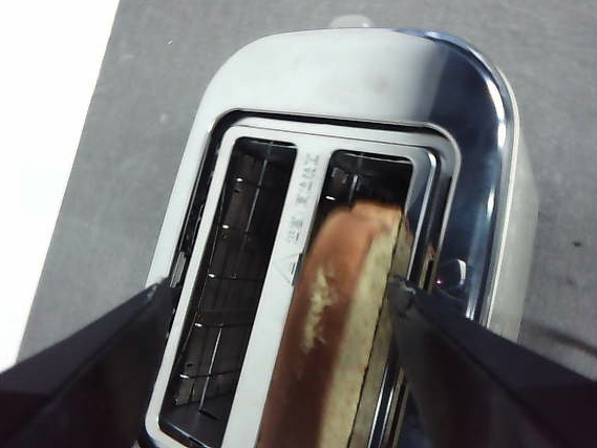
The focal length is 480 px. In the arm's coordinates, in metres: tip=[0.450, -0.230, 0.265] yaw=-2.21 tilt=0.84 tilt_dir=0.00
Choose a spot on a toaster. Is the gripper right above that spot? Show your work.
Toaster: at (316, 122)
Spot straight below the gripper: (372, 303)
Offset right in the image ≈ -0.021 m
Offset up in the image ≈ 0.082 m
Image right, in the arm's axes = (cos(yaw), sin(yaw)) = (cos(-2.21), sin(-2.21)) = (-0.597, -0.803)
Image up, in the arm's axes = (-sin(yaw), cos(yaw)) = (0.803, -0.597)
Move = offset right · image right + offset up · image up = -0.021 · (-0.597, -0.803) + 0.082 · (0.803, -0.597) = (0.078, -0.032) m
Goal = tip + move = (0.450, -0.230) + (0.078, -0.032) = (0.528, -0.262) m
Distance to move = √(0.078² + (-0.032)²) = 0.084 m
Lined up (within 0.02 m)? 0.084 ≥ 0.02, so no
